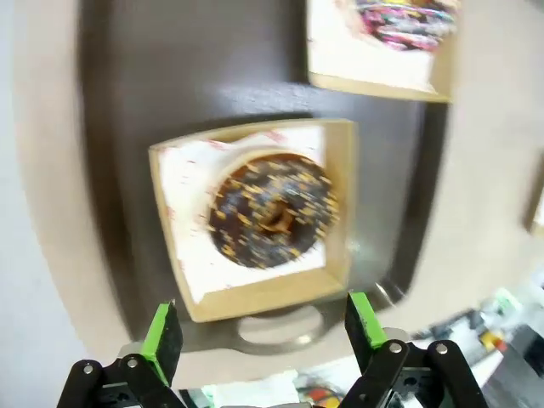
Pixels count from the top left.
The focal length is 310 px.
Find the depth of the point at (172, 193). Tell me briefly.
0.206 m.
Give me the range from the camera to the point at (96, 246). Tell me briefly.
I'd say 0.223 m.
Which is farther out, the point at (137, 306) or the chocolate donut near (274, 210)? Tell me briefly.
The point at (137, 306), I'd say.
i need the depth for the point at (477, 213)
Tell me briefly.
Roughly 0.327 m from the viewpoint.
